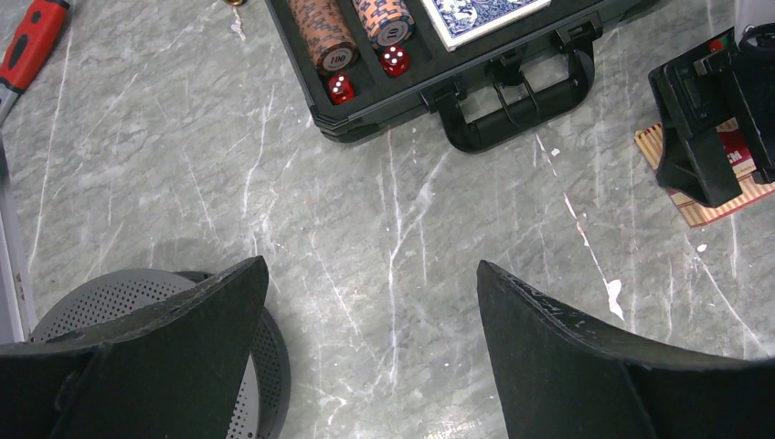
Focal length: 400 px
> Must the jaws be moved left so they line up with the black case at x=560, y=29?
no
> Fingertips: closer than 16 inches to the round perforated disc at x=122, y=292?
yes
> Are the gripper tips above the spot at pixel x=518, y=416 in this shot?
yes
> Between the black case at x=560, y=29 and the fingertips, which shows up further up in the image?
the black case at x=560, y=29
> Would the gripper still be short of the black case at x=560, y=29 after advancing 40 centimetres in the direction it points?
no
